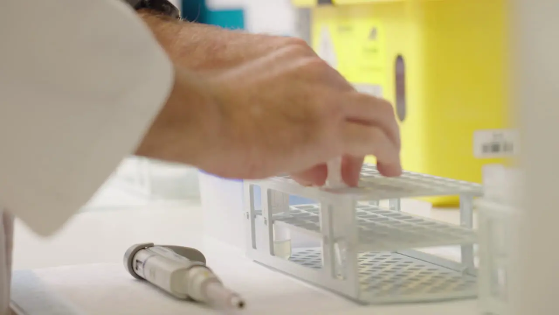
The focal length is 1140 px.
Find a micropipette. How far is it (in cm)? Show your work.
Location: (180, 274)
Endpoints: (126, 250), (243, 303)
Apparent span = sqrt((243 - 126)^2 + (303 - 250)^2) = 128 px
Physical span ≈ 11.0 cm
Distance from the camera = focal length * physical span / apparent span = 1140 * 11.0 / 128 = 98.0 cm
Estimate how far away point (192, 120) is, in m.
0.781
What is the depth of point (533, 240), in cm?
63.2
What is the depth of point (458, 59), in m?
1.362
